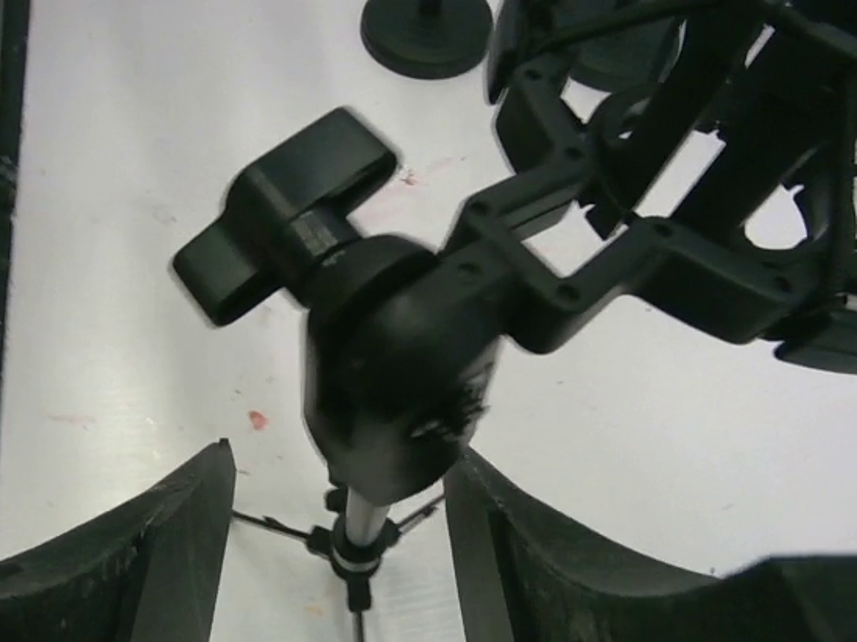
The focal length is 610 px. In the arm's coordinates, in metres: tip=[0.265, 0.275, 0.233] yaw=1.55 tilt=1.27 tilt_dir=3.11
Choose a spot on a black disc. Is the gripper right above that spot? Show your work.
Black disc: at (429, 39)
Where the gripper would land: (336, 537)
Gap right in the picture: about 0.069 m
Gap up in the picture: about 0.397 m
Picture right, in the arm's axes = (cos(yaw), sin(yaw)) = (cos(1.55), sin(1.55)) = (0.021, 1.000)
Picture up, in the arm's axes = (-sin(yaw), cos(yaw)) = (-1.000, 0.021)
Move = gap right * picture right + gap up * picture up = 0.069 * (0.021, 1.000) + 0.397 * (-1.000, 0.021) = (-0.396, 0.077) m
New position = tip + move = (0.265, 0.275) + (-0.396, 0.077) = (-0.131, 0.352) m
Length of the move = sqrt((-0.396)^2 + 0.077^2) = 0.403 m
Lined up (within 0.02 m)? 0.403 >= 0.02, so no
